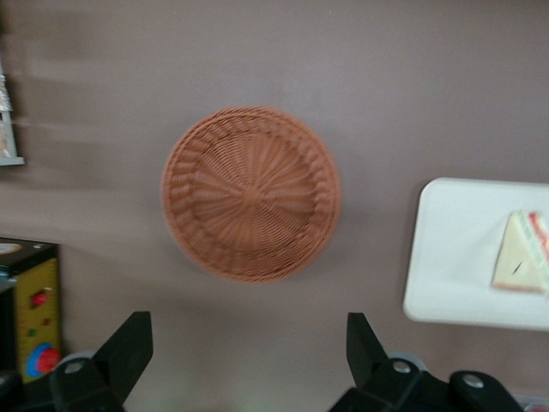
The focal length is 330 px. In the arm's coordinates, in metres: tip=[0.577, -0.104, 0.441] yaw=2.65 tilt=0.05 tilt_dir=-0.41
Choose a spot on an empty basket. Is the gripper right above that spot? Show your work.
Empty basket: at (251, 193)
Where the gripper would land: (281, 198)
Error right in the picture ≈ -0.052 m
Error up in the picture ≈ 0.010 m
Picture right, in the arm's axes = (cos(yaw), sin(yaw)) = (cos(2.65), sin(2.65)) = (-0.882, 0.472)
Picture up, in the arm's axes = (-sin(yaw), cos(yaw)) = (-0.472, -0.882)
Move = error right × picture right + error up × picture up = -0.052 × (-0.882, 0.472) + 0.010 × (-0.472, -0.882) = (0.041, -0.033) m
New position = tip + move = (0.577, -0.104) + (0.041, -0.033) = (0.618, -0.137) m
Distance to move = √(0.041² + (-0.033)²) = 0.053 m
Lined up (within 0.02 m)? 0.053 ≥ 0.02, so no
